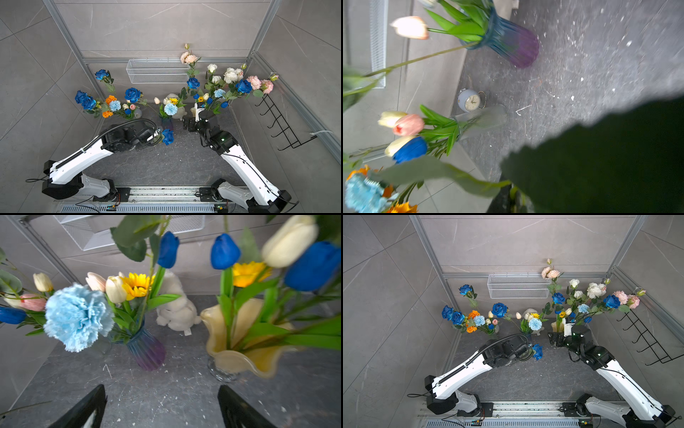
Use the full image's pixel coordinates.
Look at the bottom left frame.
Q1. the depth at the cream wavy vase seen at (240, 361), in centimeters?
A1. 19.0 cm.

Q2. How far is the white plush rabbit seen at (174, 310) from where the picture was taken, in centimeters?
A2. Somewhere near 35.2 cm.

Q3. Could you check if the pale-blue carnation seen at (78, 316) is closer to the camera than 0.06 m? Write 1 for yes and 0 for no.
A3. 0

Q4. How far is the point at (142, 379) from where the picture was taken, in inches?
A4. Somewhere near 16.5 in.

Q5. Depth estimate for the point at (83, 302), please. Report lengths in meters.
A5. It's about 0.122 m away.

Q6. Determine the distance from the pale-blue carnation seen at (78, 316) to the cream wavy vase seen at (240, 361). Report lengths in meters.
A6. Somewhere around 0.228 m.

